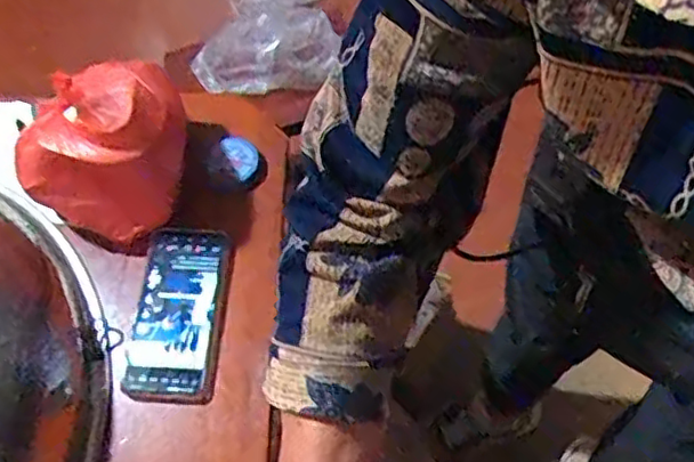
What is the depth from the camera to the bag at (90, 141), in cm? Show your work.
Edges: (113, 61), (113, 244)
Real span parallel to the image plane ≈ 17.4 cm
Span in the image = 244 − 61 = 183 px
Focal length ≈ 740 px
Depth = focal length × real span / span in the image = 740 × 17.4 / 183 = 70.4 cm
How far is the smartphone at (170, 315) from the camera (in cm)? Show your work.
Edges: (190, 229), (164, 402)
Real span parallel to the image plane ≈ 16.5 cm
Span in the image = √((190 − 164)² + (402 − 229)²) = 175 px
Depth = focal length × real span / span in the image = 740 × 16.5 / 175 = 69.8 cm
